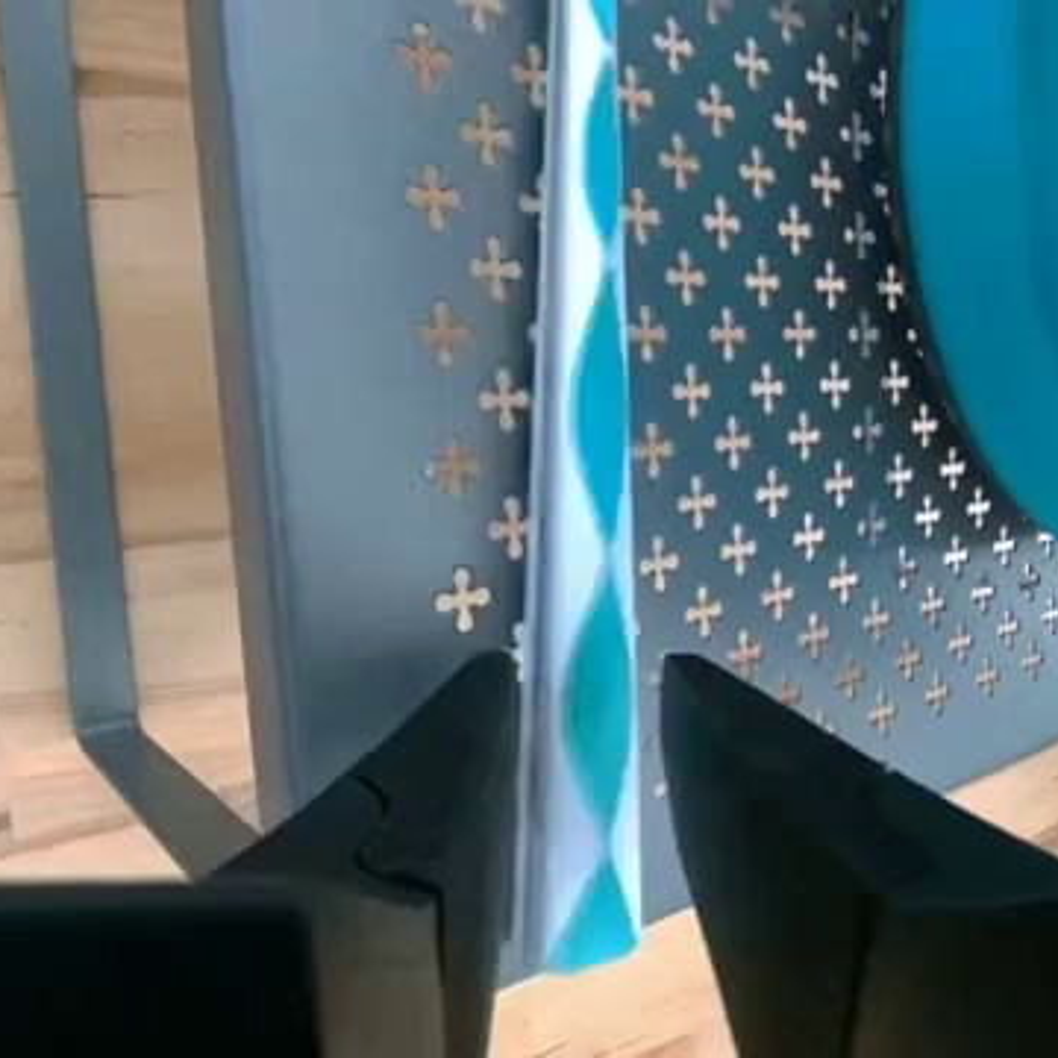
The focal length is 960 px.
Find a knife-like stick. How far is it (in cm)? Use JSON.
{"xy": [583, 559], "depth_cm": 11.4}
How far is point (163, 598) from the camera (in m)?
0.24
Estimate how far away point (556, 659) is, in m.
0.11
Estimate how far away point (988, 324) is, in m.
0.14
